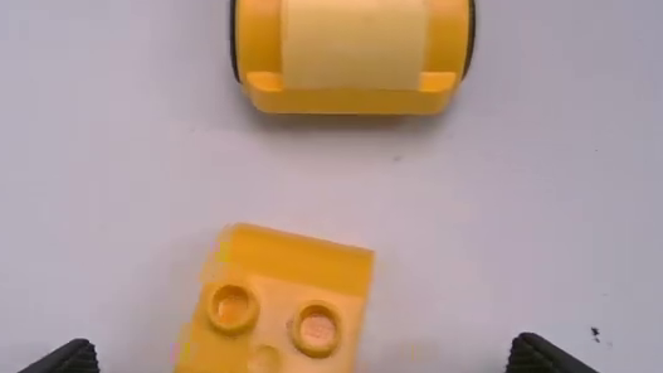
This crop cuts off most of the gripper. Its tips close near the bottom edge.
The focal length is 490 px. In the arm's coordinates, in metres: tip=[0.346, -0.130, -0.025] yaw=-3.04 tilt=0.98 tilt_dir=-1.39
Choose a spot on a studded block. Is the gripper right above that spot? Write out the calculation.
Studded block: pixel (266, 372)
Spot straight below the gripper: (303, 364)
Offset right in the picture: about -0.006 m
Offset up in the picture: about -0.002 m
Picture right, in the arm's axes = (cos(yaw), sin(yaw)) = (cos(-3.04), sin(-3.04)) = (-0.995, -0.101)
Picture up, in the arm's axes = (-sin(yaw), cos(yaw)) = (0.101, -0.995)
Move = offset right * picture right + offset up * picture up = -0.006 * (-0.995, -0.101) + (-0.002) * (0.101, -0.995) = (0.006, 0.003) m
New position = tip + move = (0.346, -0.130) + (0.006, 0.003) = (0.352, -0.127) m
Distance to move = sqrt(0.006^2 + 0.003^2) = 0.007 m
Lined up (within 0.02 m)? 0.007 < 0.02, so yes
